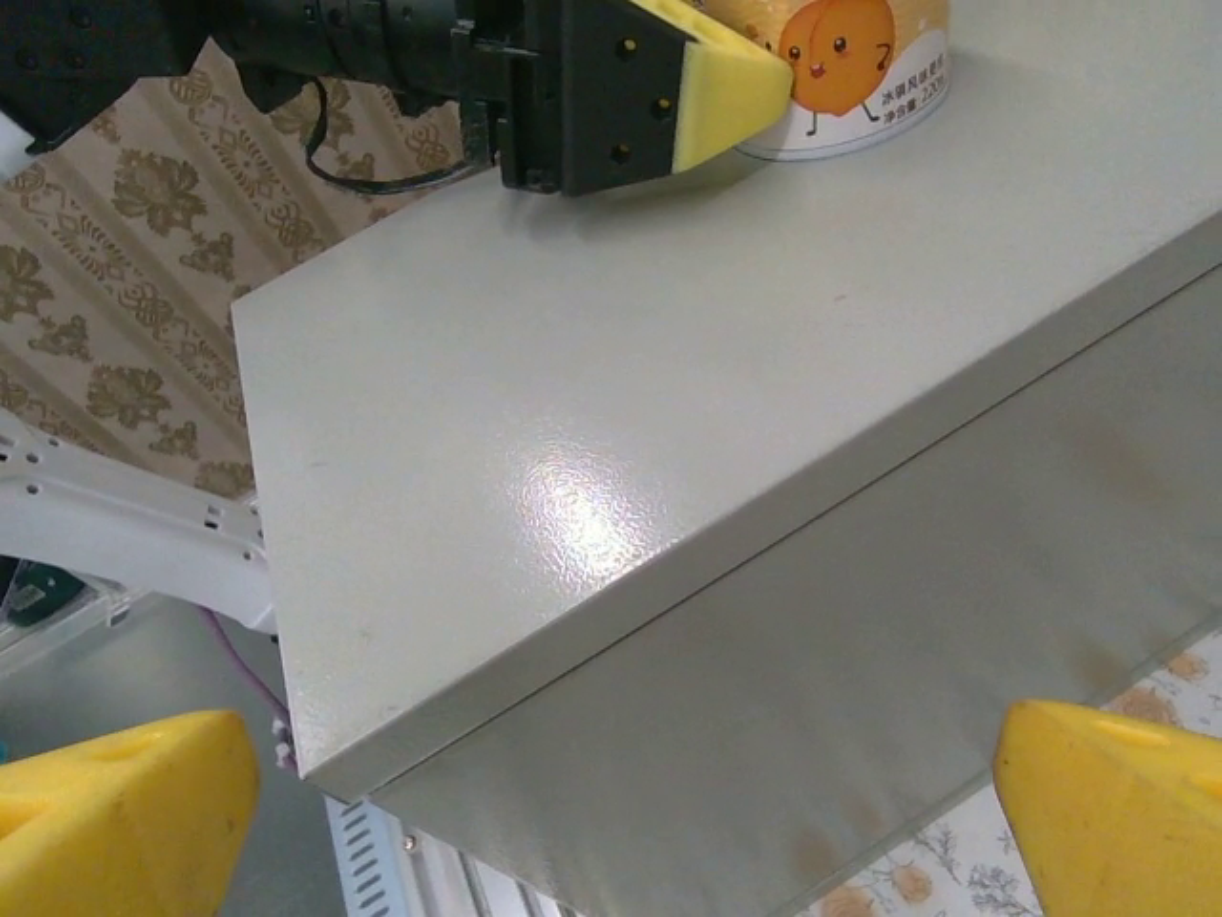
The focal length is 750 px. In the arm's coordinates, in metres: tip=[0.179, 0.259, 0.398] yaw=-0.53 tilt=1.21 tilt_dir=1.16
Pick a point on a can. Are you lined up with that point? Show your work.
Can: pixel (867, 58)
Going straight down, the gripper lands at: (690, 826)
Offset right in the picture ~ 0.074 m
Offset up in the picture ~ 0.186 m
Picture right, in the arm's axes = (cos(yaw), sin(yaw)) = (cos(-0.53), sin(-0.53)) = (0.863, -0.506)
Picture up, in the arm's axes = (-sin(yaw), cos(yaw)) = (0.506, 0.863)
Move = offset right * picture right + offset up * picture up = 0.074 * (0.863, -0.506) + 0.186 * (0.506, 0.863) = (0.158, 0.123) m
New position = tip + move = (0.179, 0.259) + (0.158, 0.123) = (0.337, 0.382) m
Distance to move = sqrt(0.158**2 + 0.123**2) = 0.200 m
Lined up (within 0.02 m)? 0.200 >= 0.02, so no
